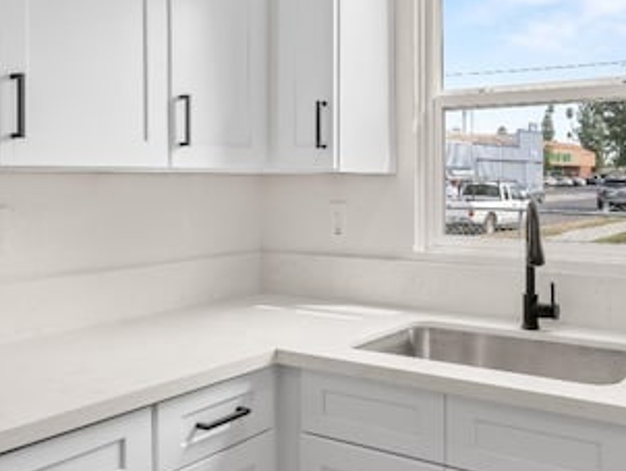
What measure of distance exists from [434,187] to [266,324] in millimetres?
744

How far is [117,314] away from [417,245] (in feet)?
3.24

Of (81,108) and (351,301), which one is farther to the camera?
(351,301)

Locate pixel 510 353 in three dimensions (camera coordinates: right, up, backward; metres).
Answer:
(0.58, -0.35, -2.07)

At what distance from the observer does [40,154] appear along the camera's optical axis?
5.90 feet

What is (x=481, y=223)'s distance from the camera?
2408 millimetres

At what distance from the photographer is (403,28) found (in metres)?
2.46

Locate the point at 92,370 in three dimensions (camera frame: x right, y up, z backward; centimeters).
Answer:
(-50, -31, -180)

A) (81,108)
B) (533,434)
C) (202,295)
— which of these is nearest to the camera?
(533,434)

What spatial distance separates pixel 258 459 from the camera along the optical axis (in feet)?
6.32

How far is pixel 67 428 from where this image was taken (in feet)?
4.97

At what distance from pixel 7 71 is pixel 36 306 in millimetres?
733

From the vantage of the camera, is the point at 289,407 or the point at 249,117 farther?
the point at 249,117

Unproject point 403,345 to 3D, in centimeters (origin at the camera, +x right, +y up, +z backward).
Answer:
(28, -33, -222)

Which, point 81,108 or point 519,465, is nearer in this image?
point 519,465

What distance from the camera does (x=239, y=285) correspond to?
9.21 feet

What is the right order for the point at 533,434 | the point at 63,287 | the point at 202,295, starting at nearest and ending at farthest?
1. the point at 533,434
2. the point at 63,287
3. the point at 202,295

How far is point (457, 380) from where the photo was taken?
1.59m

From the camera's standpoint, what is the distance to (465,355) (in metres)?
2.17

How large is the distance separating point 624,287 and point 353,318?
2.74ft

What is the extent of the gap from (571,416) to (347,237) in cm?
134

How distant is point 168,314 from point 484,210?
43.3 inches

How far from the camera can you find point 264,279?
2.90 metres
